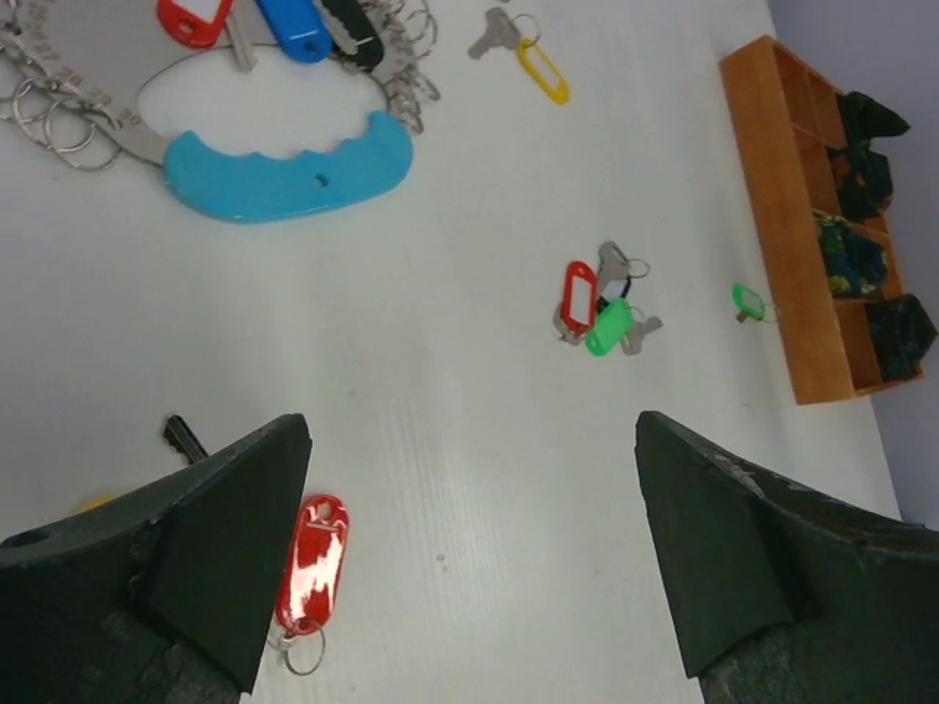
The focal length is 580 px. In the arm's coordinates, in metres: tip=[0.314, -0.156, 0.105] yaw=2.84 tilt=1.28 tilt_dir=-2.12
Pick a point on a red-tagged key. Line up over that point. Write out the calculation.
Red-tagged key: pixel (317, 546)
Where the gripper would land: (316, 461)
Offset right in the image ~ 0.002 m
Offset up in the image ~ -0.031 m
Image right, in the arm's axes = (cos(yaw), sin(yaw)) = (cos(2.84), sin(2.84)) = (-0.955, 0.297)
Image up, in the arm's axes = (-sin(yaw), cos(yaw)) = (-0.297, -0.955)
Move = offset right * image right + offset up * image up = 0.002 * (-0.955, 0.297) + (-0.031) * (-0.297, -0.955) = (0.007, 0.030) m
New position = tip + move = (0.314, -0.156) + (0.007, 0.030) = (0.321, -0.126) m
Length of the move = sqrt(0.007**2 + 0.030**2) = 0.031 m
Lined up before moving (within 0.02 m)? 0.031 >= 0.02, so no
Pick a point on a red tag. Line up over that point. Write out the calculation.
Red tag: pixel (578, 307)
Where the gripper would land: (316, 461)
Offset right in the image ~ 0.152 m
Offset up in the image ~ 0.098 m
Image right, in the arm's axes = (cos(yaw), sin(yaw)) = (cos(2.84), sin(2.84)) = (-0.955, 0.297)
Image up, in the arm's axes = (-sin(yaw), cos(yaw)) = (-0.297, -0.955)
Move = offset right * image right + offset up * image up = 0.152 * (-0.955, 0.297) + 0.098 * (-0.297, -0.955) = (-0.174, -0.048) m
New position = tip + move = (0.314, -0.156) + (-0.174, -0.048) = (0.140, -0.204) m
Length of the move = sqrt((-0.174)**2 + (-0.048)**2) = 0.180 m
Lined up before moving (within 0.02 m)? 0.180 >= 0.02, so no
